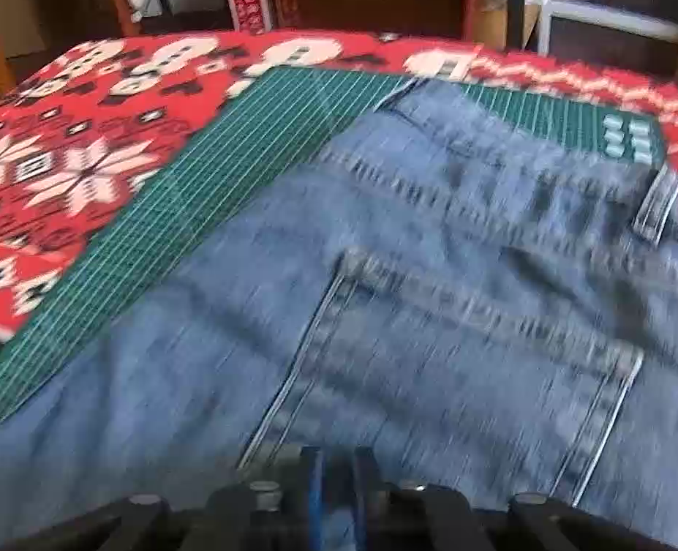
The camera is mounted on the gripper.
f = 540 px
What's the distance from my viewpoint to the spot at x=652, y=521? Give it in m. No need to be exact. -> Depth: 0.14 m.
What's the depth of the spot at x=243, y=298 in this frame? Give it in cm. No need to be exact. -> Looks like 21 cm.
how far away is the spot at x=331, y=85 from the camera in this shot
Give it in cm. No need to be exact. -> 39 cm or so.
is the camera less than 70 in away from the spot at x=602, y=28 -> yes
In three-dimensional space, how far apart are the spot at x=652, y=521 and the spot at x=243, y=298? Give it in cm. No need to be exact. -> My estimate is 17 cm.
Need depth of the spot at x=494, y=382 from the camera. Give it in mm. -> Close to 178 mm.
